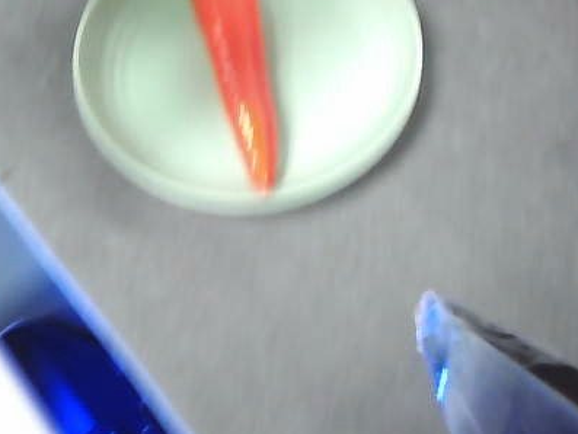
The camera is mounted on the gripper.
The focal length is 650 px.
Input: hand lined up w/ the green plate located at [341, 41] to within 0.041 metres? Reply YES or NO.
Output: NO
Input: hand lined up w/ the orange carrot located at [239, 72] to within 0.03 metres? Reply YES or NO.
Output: YES
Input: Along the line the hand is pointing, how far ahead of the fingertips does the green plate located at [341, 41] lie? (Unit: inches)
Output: The green plate located at [341, 41]: 11.3 inches.
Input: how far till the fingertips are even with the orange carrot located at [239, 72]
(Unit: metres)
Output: That'd be 0.249 metres.
